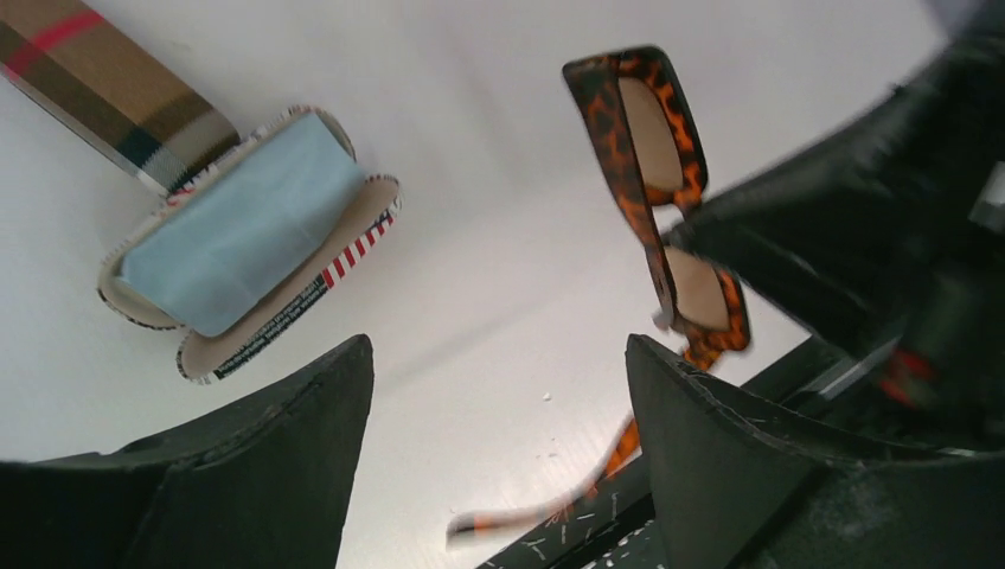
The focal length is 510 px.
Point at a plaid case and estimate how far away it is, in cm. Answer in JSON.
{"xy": [75, 64], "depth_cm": 27.7}
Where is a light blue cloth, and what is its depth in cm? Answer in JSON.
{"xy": [215, 260], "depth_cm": 29.7}
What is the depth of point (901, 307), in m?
0.13
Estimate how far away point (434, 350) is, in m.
0.34
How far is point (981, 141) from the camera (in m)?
0.10
